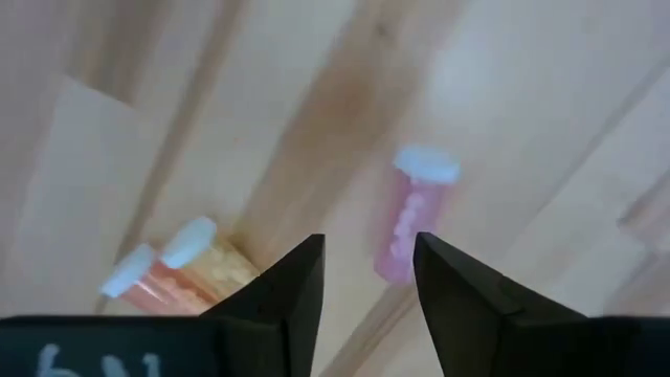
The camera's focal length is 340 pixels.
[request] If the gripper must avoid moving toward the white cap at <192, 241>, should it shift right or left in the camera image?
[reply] right
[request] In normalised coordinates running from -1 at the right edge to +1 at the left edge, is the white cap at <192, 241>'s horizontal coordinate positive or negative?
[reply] positive
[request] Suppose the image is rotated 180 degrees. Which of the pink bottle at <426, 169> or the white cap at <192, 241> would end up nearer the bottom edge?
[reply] the pink bottle
